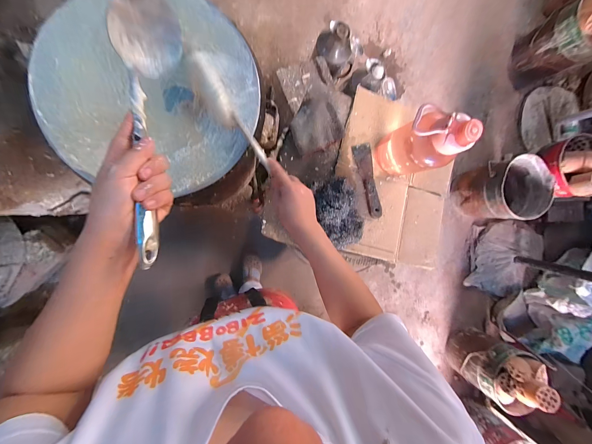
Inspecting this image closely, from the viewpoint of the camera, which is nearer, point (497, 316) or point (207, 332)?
point (207, 332)

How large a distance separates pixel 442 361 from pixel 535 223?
3.404ft

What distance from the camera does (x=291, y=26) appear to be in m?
1.357

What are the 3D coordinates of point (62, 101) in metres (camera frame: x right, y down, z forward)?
(-0.395, -0.204, 0.449)

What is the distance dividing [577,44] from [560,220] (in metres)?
0.942

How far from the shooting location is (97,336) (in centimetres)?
28.4

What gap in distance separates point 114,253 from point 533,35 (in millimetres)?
2305

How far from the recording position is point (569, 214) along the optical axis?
60.87 inches

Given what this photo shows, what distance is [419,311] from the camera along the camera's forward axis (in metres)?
1.528

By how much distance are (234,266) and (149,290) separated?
388 mm

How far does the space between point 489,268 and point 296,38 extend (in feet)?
5.382

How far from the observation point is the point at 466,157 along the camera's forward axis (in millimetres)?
1562

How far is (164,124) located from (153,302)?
917 mm

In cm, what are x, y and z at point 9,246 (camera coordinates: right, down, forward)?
(-89.4, 7.5, 82.6)

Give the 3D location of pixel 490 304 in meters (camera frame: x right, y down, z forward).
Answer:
(1.147, 0.484, 1.559)

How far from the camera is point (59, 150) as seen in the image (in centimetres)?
45.2

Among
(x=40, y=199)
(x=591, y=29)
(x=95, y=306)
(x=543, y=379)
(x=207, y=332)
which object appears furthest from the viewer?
(x=591, y=29)

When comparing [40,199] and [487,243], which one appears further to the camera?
[487,243]

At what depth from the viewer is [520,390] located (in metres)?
1.163

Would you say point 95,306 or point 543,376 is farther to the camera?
point 543,376

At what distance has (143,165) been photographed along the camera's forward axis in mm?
286

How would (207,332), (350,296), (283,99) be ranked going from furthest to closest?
(283,99), (350,296), (207,332)

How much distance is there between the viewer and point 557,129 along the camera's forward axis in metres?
1.622
